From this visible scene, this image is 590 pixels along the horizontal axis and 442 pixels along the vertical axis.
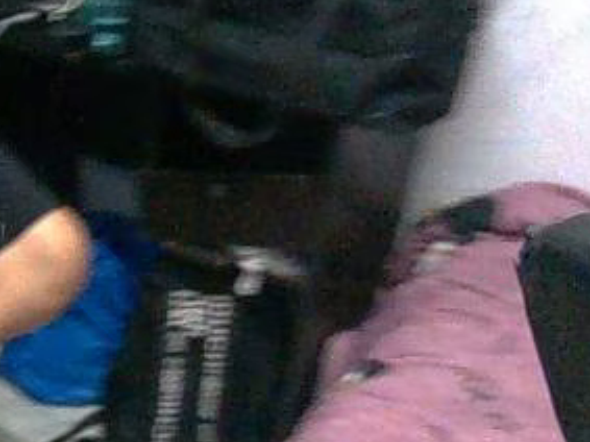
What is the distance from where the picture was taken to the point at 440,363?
0.984 metres

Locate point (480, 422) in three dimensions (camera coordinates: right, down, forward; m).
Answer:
(0.185, 0.204, 0.899)

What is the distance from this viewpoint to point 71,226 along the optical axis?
0.955 m

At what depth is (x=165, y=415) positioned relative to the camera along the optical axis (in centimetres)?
128.9

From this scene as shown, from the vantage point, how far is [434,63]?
107.8 cm

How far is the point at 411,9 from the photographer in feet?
3.345

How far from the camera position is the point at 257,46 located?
1075 millimetres

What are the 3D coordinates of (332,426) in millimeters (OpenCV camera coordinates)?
(36, 205, 866)

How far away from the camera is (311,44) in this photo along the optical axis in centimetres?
104.7

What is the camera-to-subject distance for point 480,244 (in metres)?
1.312

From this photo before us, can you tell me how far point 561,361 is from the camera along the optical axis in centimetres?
9.8
